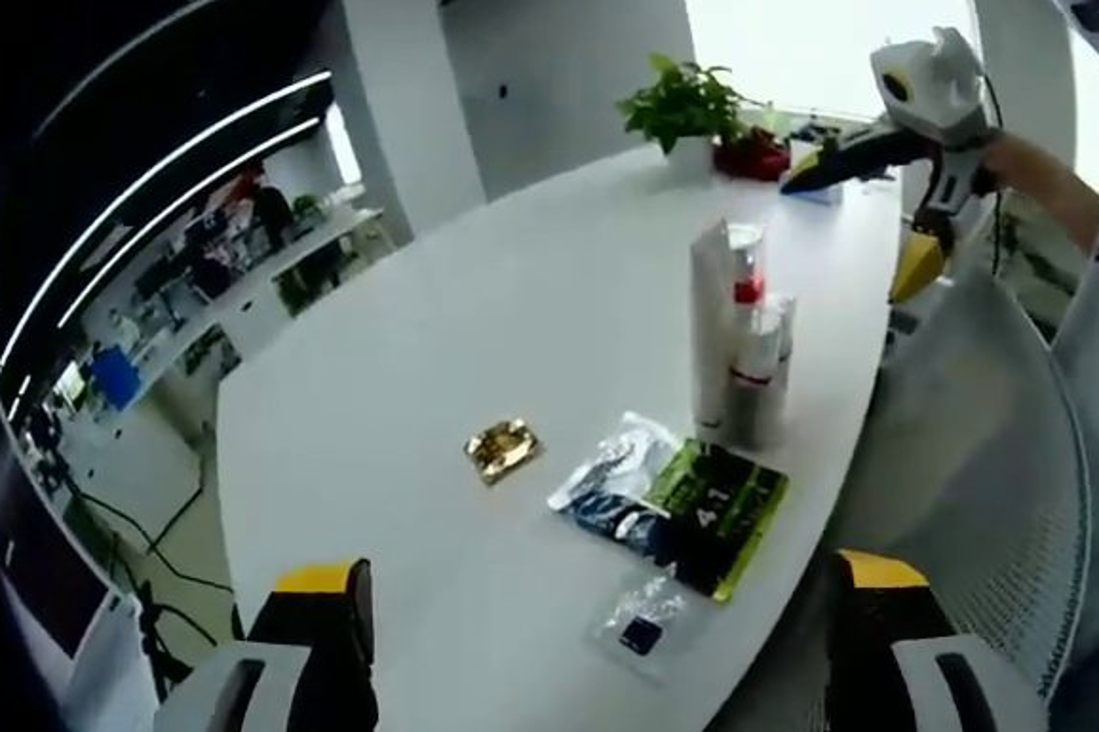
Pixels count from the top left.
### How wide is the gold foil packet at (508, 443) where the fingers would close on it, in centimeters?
6.3 centimeters.

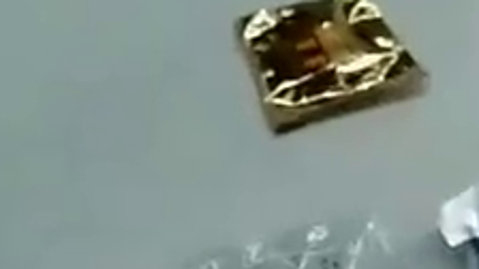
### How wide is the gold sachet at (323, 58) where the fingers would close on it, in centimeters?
6.2 centimeters.

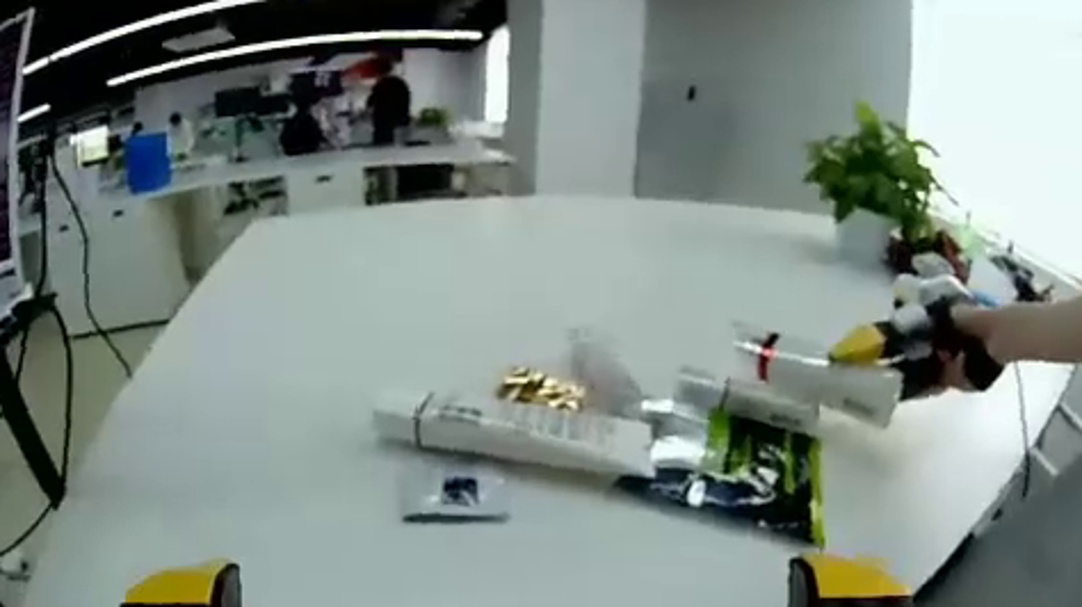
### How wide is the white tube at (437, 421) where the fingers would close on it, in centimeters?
3.7 centimeters.

